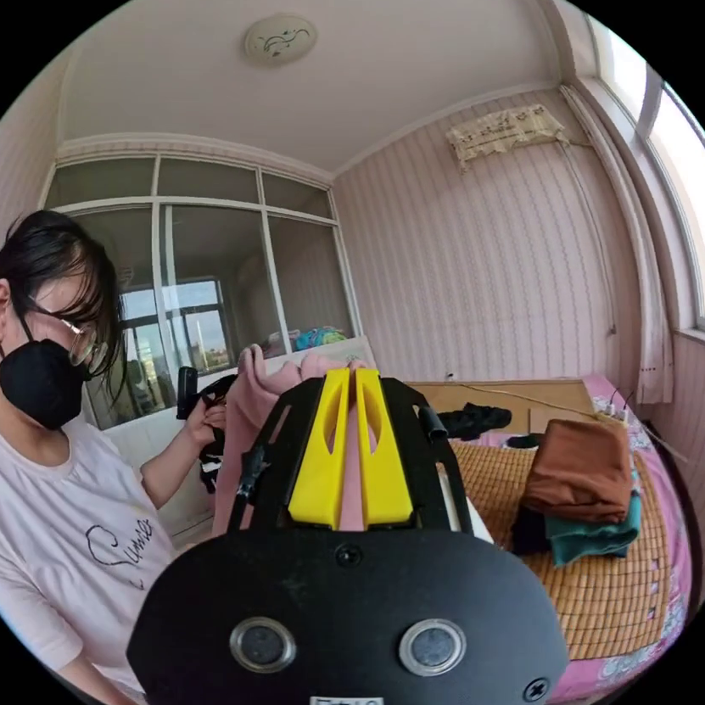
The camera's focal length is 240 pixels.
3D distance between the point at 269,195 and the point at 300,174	1.9 feet.
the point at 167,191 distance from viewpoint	4.4 feet.
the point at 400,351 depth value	8.6 feet.
